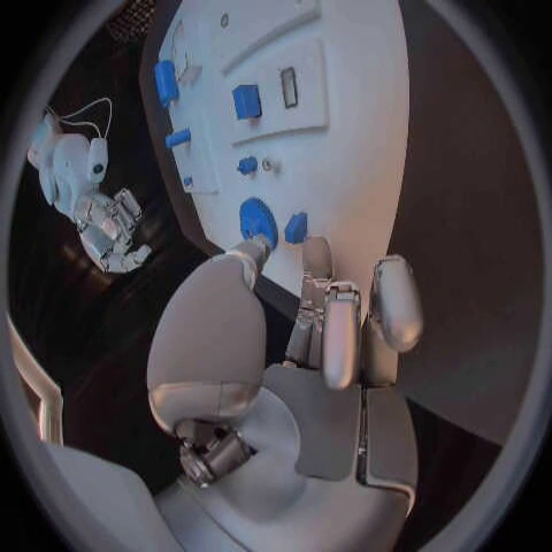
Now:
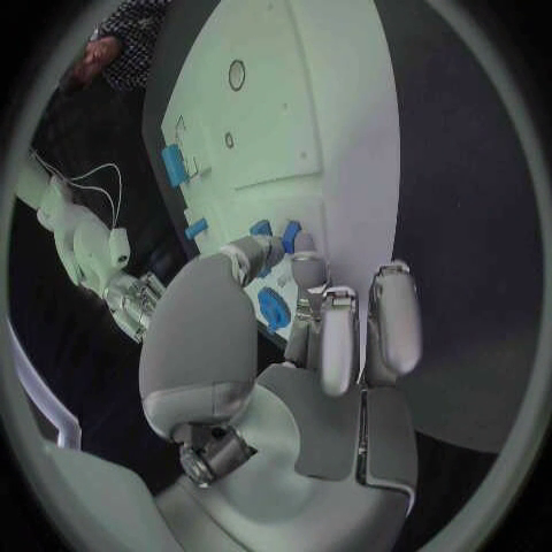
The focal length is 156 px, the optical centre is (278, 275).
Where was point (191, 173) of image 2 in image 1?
[181, 71]
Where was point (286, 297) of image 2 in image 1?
[273, 203]
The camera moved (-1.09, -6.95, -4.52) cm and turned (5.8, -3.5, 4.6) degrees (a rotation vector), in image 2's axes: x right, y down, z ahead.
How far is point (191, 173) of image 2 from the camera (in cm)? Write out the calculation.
In image 1: (181, 71)
Lens distortion: too large to triangulate
Depth: about 18.1 cm
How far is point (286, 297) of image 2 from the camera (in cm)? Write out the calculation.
In image 1: (273, 203)
Lens distortion: too large to triangulate
Depth: about 21.3 cm
